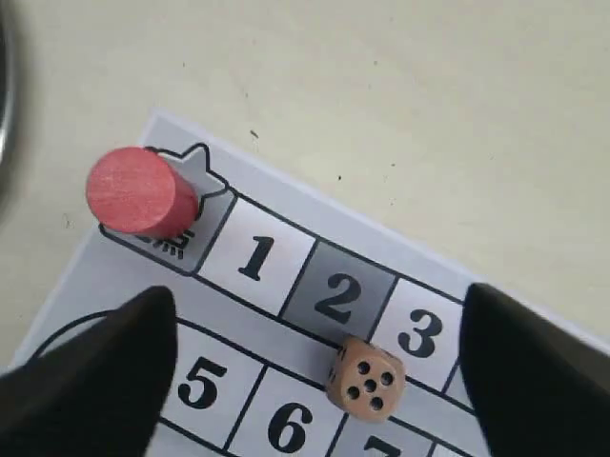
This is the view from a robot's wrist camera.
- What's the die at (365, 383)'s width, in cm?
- 3.2 centimetres
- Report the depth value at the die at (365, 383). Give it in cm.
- 21.2 centimetres
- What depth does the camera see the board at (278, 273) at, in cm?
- 24.0 centimetres
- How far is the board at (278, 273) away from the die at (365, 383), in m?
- 0.067 metres
